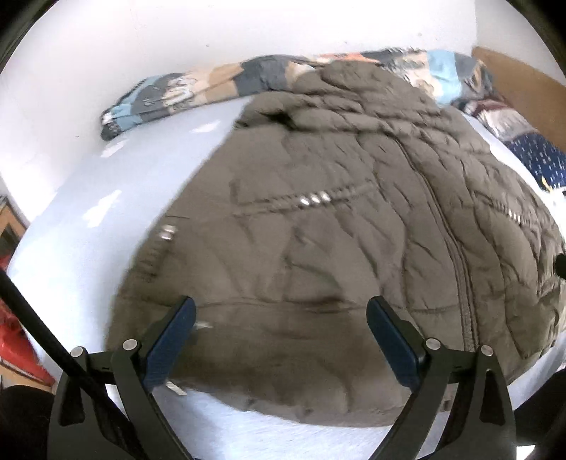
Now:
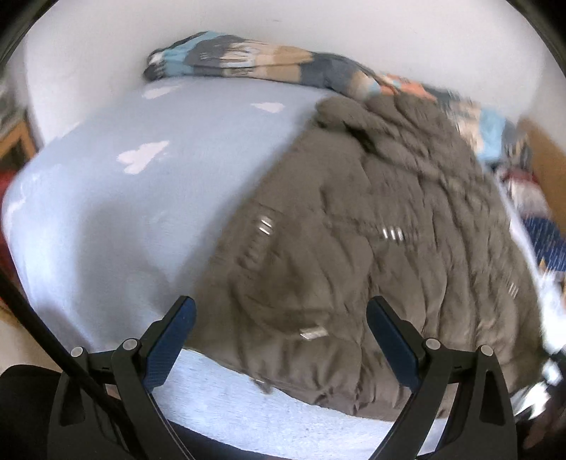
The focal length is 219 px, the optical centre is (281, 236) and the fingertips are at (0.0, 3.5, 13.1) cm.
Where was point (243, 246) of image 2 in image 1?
[144, 255]
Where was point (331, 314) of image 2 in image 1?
[237, 305]
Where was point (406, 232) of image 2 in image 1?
[334, 192]
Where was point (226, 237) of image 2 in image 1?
[138, 253]
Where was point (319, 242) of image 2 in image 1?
[220, 234]
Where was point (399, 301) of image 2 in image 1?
[327, 273]
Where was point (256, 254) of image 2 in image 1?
[156, 261]
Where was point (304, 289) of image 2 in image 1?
[202, 285]
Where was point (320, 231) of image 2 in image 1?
[224, 223]
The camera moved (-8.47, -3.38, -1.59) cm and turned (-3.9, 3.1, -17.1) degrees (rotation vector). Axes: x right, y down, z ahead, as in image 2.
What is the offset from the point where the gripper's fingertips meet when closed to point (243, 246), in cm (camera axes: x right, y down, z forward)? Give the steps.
Match in image 1: (144, 255)
Lens distortion: too large to triangulate
Depth by eye ≈ 15.8 cm
Right of the camera = (x - centre x) * depth / focal length = (243 - 281) * 15.8 / 219 = -2.7 cm
Down from the camera = (y - centre y) * depth / focal length = (246 - 236) * 15.8 / 219 = 0.7 cm
Offset = (right, down, depth) - fingertips = (-2.7, 0.7, 15.8) - (0.0, 3.5, 13.1) = (-2.7, -2.8, 2.7) cm
If I closed now, would that point be between the fingertips? no
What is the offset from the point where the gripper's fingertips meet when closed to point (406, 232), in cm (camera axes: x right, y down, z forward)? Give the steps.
Match in image 1: (334, 192)
Lens distortion: too large to triangulate
Depth by eye ≈ 20.6 cm
Right of the camera ≈ 13.4 cm
Down from the camera ≈ -0.4 cm
Offset = (right, down, depth) - fingertips = (13.4, -0.4, 20.6) - (0.0, 3.5, 13.1) = (13.4, -3.9, 7.5) cm
If I closed now, would that point be between the fingertips? no
